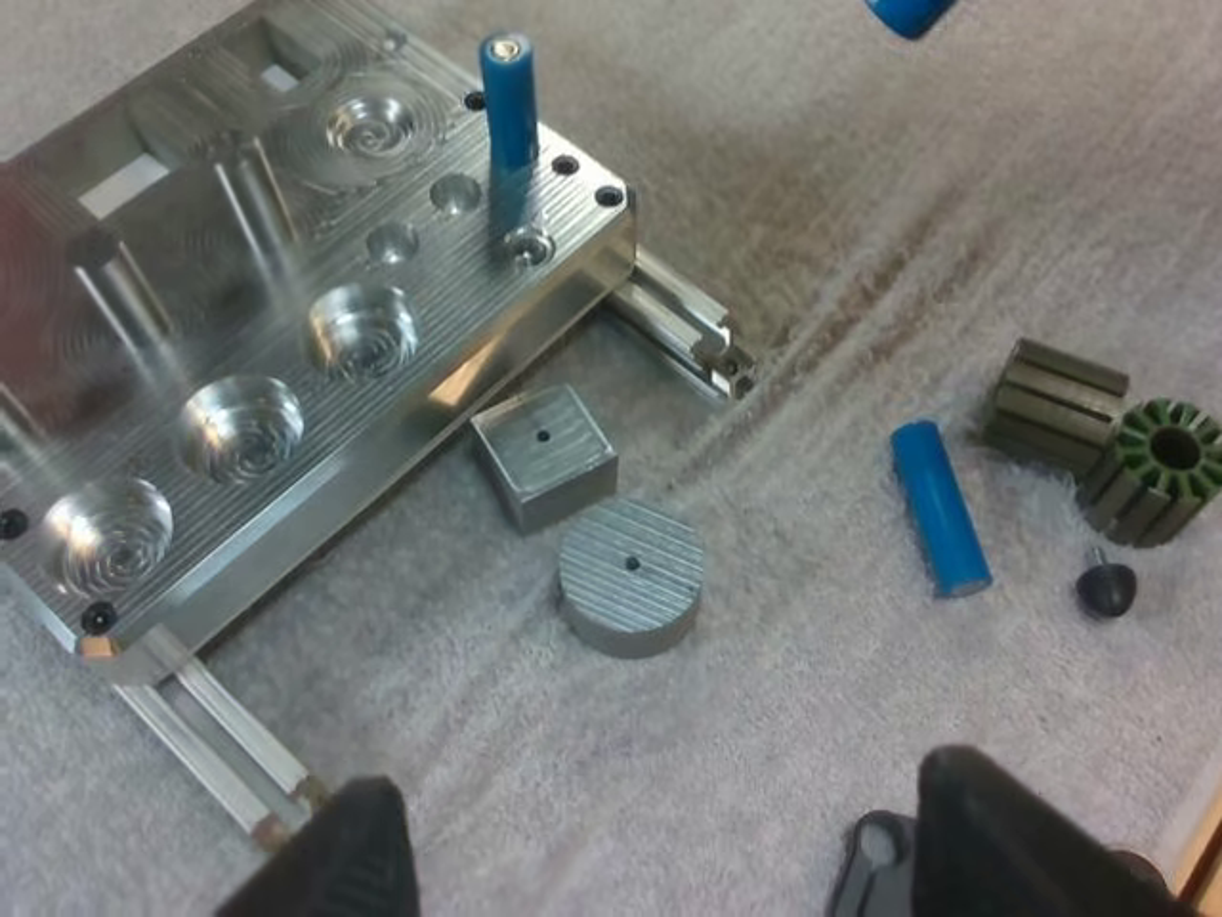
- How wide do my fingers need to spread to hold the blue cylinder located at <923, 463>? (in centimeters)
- 1.8 cm
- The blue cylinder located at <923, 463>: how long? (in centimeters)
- 6.6 cm
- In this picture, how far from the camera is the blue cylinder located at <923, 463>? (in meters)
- 0.424 m
